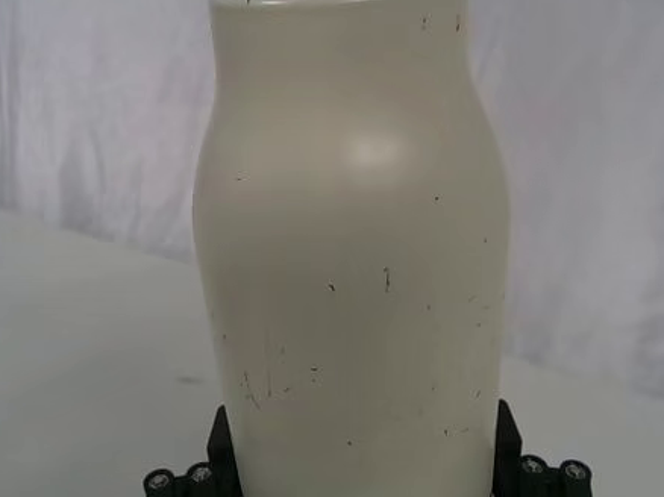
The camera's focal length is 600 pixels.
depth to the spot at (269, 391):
12.9 cm
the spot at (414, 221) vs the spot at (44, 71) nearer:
The spot at (414, 221)
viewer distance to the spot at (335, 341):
11.7 cm
